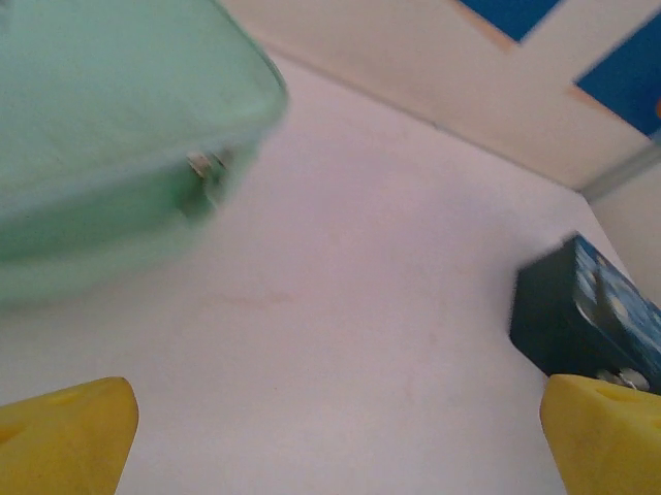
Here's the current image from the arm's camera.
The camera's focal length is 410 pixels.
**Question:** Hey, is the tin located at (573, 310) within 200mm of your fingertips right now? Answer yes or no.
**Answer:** No

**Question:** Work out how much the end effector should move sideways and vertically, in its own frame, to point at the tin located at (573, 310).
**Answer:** Right by 203mm / down by 126mm

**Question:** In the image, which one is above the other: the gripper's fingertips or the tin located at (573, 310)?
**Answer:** The tin located at (573, 310)

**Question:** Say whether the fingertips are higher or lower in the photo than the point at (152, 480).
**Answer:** Higher

